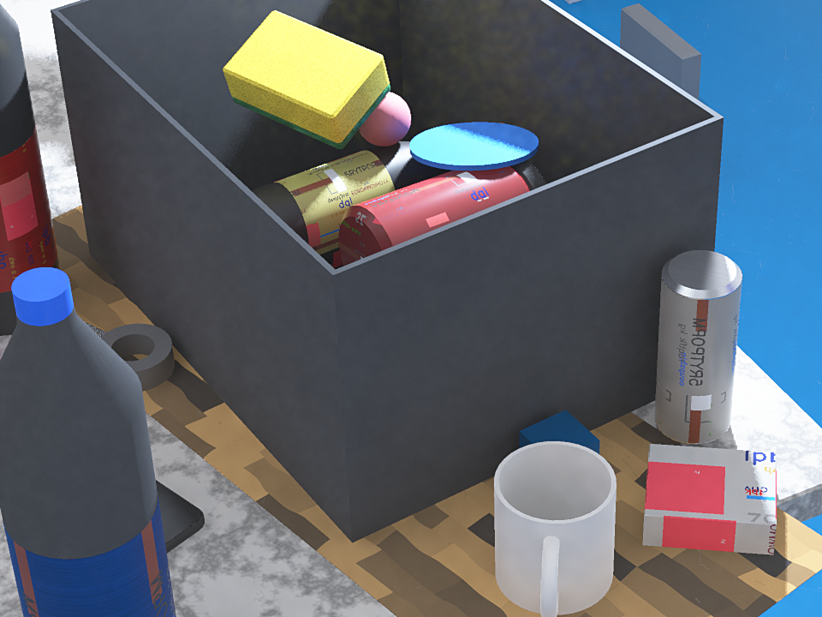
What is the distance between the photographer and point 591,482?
4.258 feet

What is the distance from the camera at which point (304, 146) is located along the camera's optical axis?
1.673 meters

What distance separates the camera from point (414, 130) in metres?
1.710

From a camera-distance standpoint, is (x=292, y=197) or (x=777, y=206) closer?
(x=292, y=197)

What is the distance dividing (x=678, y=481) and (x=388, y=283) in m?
0.251

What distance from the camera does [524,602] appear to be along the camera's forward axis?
1.283 metres

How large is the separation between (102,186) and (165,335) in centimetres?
12.6

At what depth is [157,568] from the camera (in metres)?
1.161

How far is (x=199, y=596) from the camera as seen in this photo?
130.6 centimetres

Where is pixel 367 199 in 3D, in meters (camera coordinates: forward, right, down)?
(1.454, -0.031, -0.078)

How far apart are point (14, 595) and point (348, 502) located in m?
0.224

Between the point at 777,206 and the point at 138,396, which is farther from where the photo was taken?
the point at 777,206

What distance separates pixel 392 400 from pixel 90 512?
0.257m

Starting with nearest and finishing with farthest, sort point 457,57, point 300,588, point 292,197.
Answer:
point 300,588 → point 292,197 → point 457,57

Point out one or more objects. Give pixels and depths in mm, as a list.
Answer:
- ball (387,122): 1459 mm
- coaster (473,146): 1445 mm

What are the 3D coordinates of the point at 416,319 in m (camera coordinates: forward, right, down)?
(1.265, 0.003, 0.007)

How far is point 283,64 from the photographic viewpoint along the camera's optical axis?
144.4cm

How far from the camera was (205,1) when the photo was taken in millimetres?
1545
